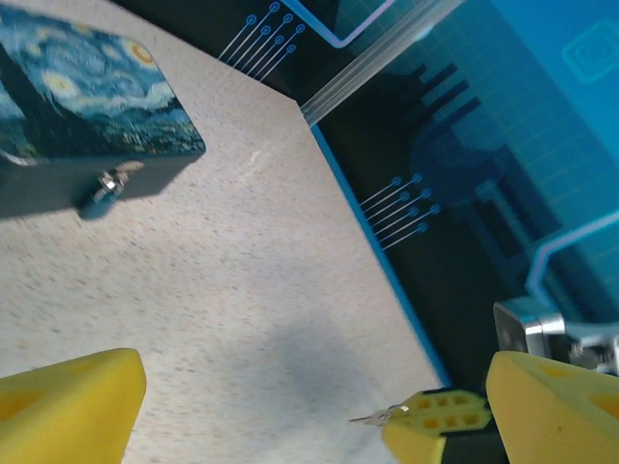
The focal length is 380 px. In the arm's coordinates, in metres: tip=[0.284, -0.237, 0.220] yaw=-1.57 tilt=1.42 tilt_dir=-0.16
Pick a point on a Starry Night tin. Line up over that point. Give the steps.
Starry Night tin: pixel (95, 123)
Going straight down, the gripper lands: below the image
Error right in the image ≈ -0.090 m
Error up in the image ≈ 0.198 m
Image right, in the arm's axes = (cos(yaw), sin(yaw)) = (cos(-1.57), sin(-1.57)) = (0.001, -1.000)
Image up, in the arm's axes = (-sin(yaw), cos(yaw)) = (1.000, 0.001)
Move = error right × image right + error up × image up = -0.090 × (0.001, -1.000) + 0.198 × (1.000, 0.001) = (0.198, 0.090) m
Target = tip + move = (0.284, -0.237) + (0.198, 0.090) = (0.482, -0.147) m
Length of the move = √(0.198² + 0.090²) = 0.217 m
Lined up before moving (within 0.02 m)? 0.217 ≥ 0.02, so no
